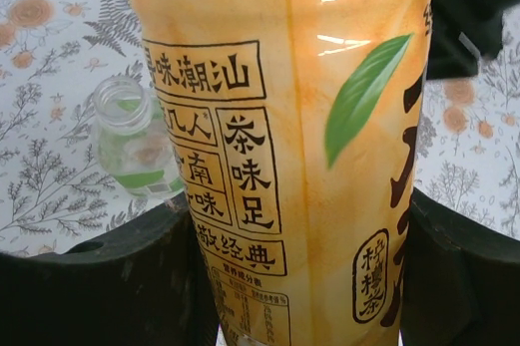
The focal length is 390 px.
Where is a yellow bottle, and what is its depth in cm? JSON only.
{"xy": [287, 125], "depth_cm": 6.1}
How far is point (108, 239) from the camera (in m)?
0.08
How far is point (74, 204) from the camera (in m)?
0.35
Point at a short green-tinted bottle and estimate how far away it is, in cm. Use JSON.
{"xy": [130, 137], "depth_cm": 24.2}
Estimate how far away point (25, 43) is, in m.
0.40
